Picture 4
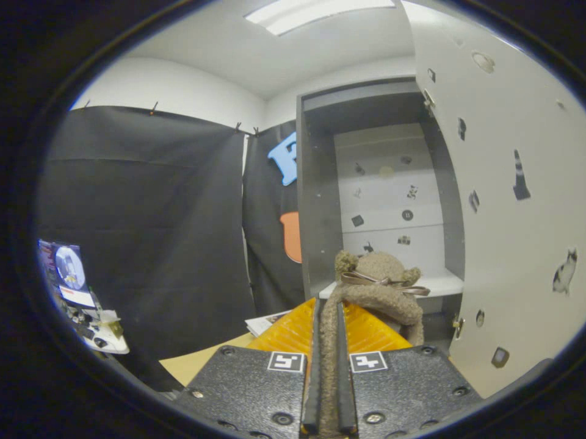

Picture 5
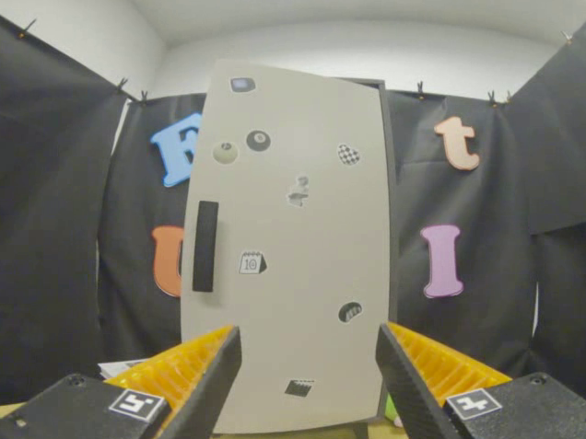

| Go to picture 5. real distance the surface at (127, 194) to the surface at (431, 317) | 143 centimetres |
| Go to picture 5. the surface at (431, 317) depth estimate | 104 centimetres |
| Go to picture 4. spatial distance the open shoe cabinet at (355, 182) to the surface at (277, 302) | 84 centimetres |
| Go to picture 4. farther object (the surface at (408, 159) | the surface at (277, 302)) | The surface at (277, 302) |
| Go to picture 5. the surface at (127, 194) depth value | 119 centimetres |
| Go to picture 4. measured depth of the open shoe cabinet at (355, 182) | 67 centimetres |
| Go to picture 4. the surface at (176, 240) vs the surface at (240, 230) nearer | The surface at (176, 240) |
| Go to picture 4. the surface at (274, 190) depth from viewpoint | 110 centimetres |
